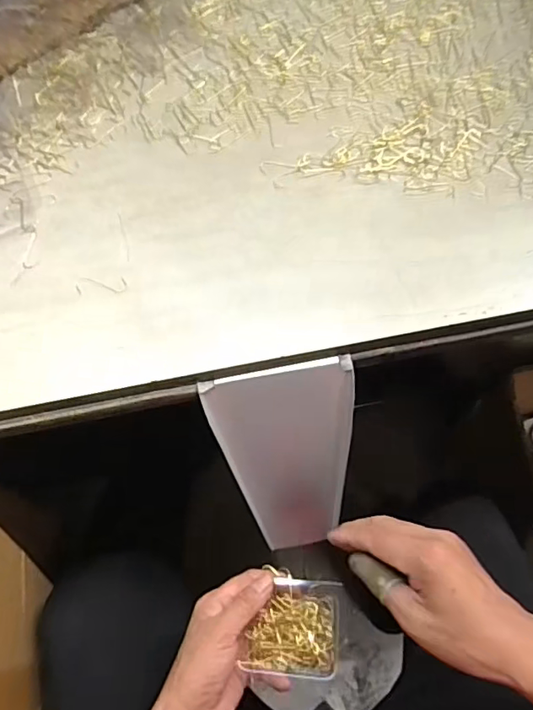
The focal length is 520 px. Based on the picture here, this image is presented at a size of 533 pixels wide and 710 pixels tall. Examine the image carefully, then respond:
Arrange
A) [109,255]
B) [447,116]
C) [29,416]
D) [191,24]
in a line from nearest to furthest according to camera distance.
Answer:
[29,416], [109,255], [447,116], [191,24]

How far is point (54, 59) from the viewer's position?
539 millimetres

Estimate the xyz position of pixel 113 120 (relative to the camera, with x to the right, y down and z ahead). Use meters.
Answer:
(-0.147, -0.226, 0.503)

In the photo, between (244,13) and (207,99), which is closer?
(207,99)

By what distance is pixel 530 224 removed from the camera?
44.3 cm

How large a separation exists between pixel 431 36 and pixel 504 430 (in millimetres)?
517

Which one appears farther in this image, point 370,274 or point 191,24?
point 191,24

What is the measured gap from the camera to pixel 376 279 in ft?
1.365

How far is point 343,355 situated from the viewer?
40.2 cm

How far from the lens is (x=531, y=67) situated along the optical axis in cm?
51.6

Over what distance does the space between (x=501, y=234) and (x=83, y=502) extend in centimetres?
53.8

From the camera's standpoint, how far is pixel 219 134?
49.0 cm

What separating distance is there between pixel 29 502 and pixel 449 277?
0.502 meters

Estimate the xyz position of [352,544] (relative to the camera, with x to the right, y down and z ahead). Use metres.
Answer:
(0.061, 0.134, 0.369)

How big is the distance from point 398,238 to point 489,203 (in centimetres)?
9.0

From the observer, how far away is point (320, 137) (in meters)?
0.483

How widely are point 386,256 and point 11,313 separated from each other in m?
0.306

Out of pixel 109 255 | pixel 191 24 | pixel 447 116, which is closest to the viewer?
pixel 109 255

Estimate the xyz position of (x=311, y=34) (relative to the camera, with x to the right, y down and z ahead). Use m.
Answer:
(0.047, -0.335, 0.545)

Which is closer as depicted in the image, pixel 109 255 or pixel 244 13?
pixel 109 255

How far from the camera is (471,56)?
527 mm

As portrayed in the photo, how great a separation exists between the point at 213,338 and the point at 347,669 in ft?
2.759

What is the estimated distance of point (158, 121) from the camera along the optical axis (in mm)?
500
